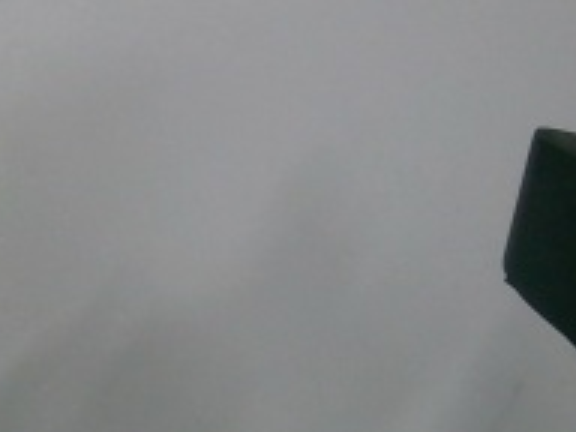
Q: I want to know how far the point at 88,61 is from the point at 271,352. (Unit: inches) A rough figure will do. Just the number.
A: 4
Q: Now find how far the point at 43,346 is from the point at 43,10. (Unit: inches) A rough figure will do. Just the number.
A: 4
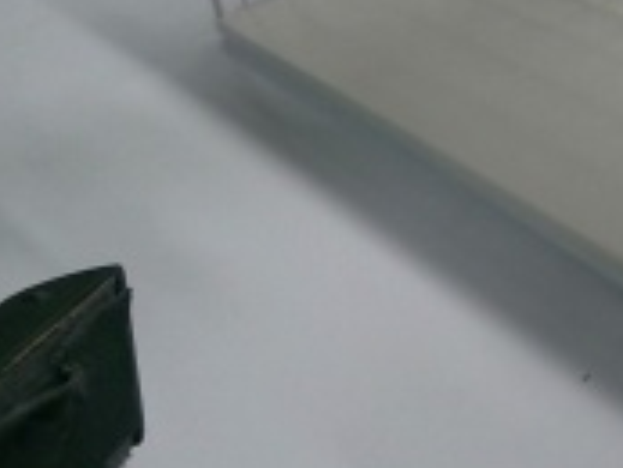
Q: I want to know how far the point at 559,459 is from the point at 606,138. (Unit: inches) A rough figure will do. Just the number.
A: 6
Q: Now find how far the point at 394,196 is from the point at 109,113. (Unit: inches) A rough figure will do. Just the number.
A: 6
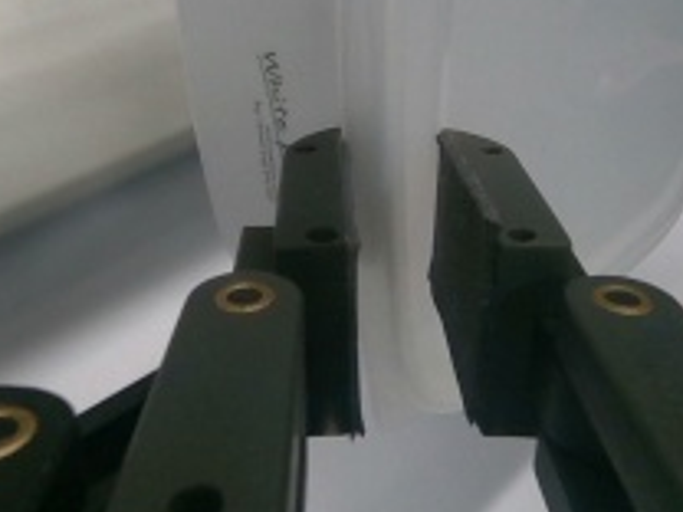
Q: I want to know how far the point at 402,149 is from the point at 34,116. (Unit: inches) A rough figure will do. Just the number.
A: 6
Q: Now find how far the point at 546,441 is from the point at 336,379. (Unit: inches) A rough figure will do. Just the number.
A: 1
